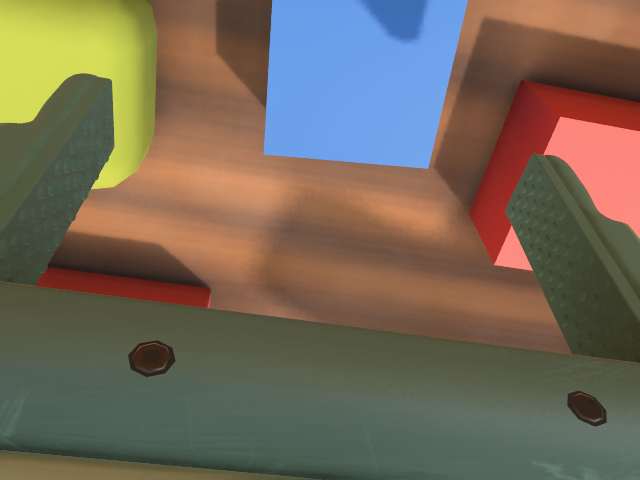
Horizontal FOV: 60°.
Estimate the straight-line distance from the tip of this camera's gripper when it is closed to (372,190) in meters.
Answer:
0.13

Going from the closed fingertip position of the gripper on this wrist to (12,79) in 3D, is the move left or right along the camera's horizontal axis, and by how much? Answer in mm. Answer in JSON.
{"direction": "left", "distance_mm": 105}

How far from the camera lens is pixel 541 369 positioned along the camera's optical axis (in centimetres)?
6.9

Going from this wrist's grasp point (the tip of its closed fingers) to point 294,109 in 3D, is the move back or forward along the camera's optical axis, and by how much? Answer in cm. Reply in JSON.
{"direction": "forward", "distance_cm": 5.5}

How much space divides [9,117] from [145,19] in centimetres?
5.9

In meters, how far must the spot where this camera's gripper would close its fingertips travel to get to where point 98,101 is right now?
0.06

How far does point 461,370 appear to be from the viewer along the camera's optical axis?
67 millimetres

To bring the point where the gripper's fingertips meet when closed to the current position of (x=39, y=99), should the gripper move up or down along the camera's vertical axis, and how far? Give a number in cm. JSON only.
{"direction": "up", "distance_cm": 2.4}

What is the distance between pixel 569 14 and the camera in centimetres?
23.3

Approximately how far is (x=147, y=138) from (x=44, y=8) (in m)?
0.06

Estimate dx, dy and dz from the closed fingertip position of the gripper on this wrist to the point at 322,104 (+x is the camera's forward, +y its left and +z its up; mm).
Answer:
(54, 0, 25)

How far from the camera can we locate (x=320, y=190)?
27.5 cm

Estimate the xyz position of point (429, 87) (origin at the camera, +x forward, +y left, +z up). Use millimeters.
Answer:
(202, -40, 55)

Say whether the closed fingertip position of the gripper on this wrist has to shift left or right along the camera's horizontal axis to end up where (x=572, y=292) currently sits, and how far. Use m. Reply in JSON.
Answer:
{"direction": "right", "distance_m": 0.055}

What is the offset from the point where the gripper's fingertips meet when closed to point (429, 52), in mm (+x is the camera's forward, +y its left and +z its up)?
(45, -37, 41)

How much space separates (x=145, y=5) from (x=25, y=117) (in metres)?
0.06

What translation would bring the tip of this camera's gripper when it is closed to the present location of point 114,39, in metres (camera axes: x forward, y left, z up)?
(0.035, 0.070, 0.042)

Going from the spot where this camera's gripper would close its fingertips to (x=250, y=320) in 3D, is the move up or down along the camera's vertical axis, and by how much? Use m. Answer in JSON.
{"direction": "down", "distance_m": 0.034}

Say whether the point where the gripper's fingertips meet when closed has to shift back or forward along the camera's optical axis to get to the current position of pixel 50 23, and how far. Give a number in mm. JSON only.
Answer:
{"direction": "forward", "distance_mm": 28}

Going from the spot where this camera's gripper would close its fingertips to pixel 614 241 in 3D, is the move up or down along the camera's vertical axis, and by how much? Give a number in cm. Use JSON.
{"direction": "down", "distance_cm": 2.5}
